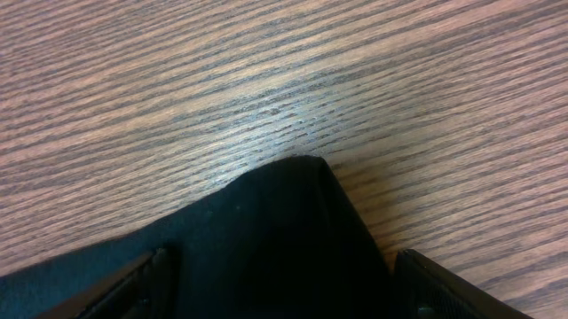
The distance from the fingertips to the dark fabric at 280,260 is 0.3 inches.
